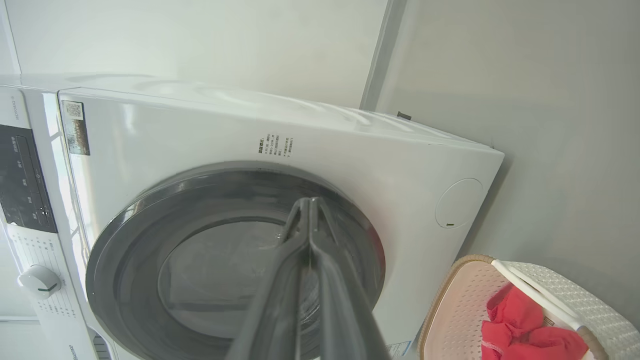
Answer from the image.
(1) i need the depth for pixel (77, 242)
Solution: 384 mm
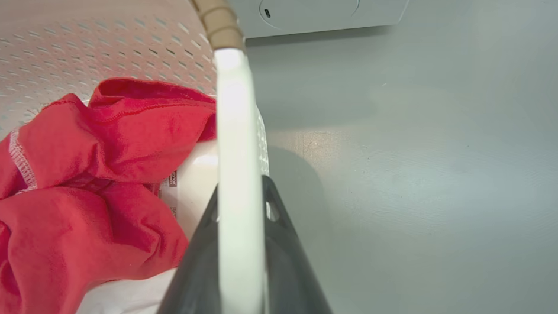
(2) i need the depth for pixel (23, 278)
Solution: 134 mm
